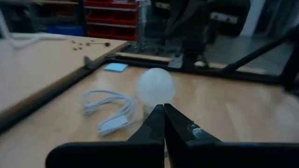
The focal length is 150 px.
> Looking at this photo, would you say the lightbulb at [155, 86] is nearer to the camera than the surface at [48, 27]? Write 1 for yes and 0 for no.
1
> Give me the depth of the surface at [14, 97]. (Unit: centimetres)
Looks like 40.4 cm.
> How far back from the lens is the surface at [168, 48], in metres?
Roughly 3.159 m from the viewpoint.
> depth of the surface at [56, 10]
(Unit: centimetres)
It's 335.6 cm away.
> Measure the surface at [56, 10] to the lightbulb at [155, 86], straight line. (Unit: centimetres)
Estimated: 413.3 cm.
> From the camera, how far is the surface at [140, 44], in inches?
Depth: 144.7 in.
